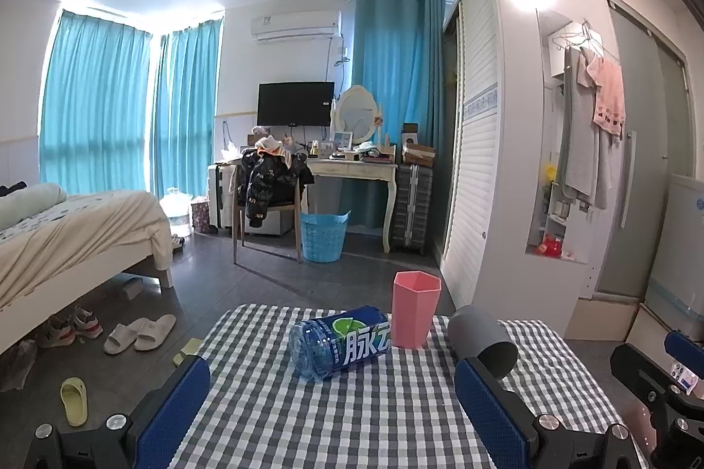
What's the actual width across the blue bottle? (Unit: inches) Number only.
2.4
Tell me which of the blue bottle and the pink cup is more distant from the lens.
pink cup
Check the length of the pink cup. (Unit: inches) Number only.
4.3
